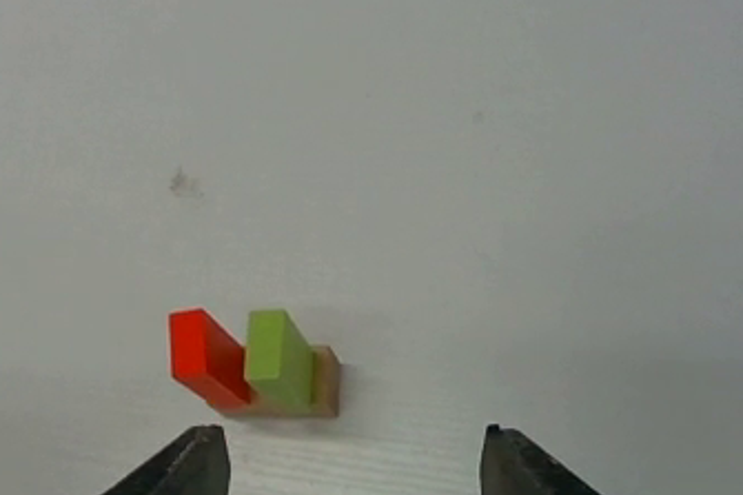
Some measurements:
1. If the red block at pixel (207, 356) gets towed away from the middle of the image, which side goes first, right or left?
left
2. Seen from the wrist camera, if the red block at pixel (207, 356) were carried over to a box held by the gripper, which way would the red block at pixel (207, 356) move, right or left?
right
